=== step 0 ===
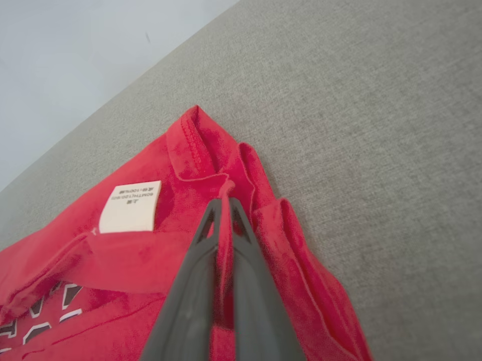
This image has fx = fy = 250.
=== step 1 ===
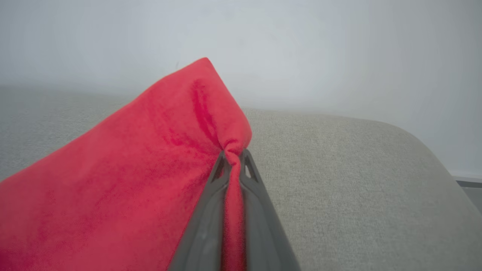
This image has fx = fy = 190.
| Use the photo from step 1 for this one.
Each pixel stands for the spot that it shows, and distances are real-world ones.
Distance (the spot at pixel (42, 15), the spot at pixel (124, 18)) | 18.7 cm |
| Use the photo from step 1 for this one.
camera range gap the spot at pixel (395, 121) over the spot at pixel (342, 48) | 10.3 cm |
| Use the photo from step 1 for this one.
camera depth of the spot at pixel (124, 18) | 35.1 cm |
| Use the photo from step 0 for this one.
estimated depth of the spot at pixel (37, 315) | 16.7 cm |
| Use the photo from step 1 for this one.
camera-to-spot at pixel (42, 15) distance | 35.2 cm |
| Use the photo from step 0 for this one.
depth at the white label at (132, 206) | 13.4 cm |
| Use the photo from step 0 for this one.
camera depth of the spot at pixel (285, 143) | 13.8 cm |
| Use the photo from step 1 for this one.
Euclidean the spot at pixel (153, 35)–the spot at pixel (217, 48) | 13.5 cm |
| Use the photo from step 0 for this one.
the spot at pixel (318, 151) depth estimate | 12.6 cm |
